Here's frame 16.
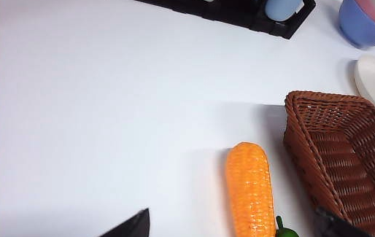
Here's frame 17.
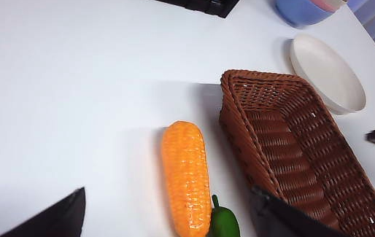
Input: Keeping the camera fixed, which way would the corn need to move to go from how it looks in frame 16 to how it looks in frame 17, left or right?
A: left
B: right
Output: A
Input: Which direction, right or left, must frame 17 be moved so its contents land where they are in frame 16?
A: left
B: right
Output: B
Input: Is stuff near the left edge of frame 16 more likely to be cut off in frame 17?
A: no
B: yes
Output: B
